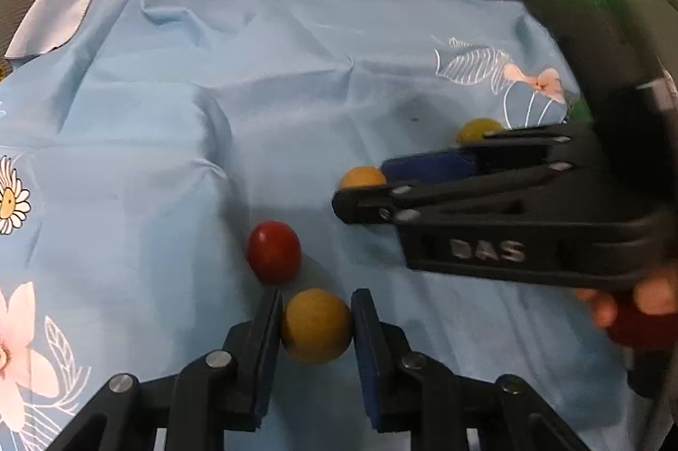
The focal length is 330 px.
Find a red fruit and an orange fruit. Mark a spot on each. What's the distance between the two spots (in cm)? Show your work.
Red fruit: at (275, 251), depth ≈ 14.7 cm
Orange fruit: at (316, 327), depth ≈ 10.3 cm
Difference in the image plane ≈ 2.8 cm
Depth difference = 14.7 - 10.3 = 4.4 cm
Straight-line distance = √(difference in the image plane² + depth difference²) = √(2.8² + 4.4²) = 5.2 cm
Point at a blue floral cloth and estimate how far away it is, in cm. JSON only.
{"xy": [192, 145], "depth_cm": 15.8}
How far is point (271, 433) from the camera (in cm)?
10.7
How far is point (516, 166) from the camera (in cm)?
13.6
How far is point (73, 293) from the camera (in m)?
0.133
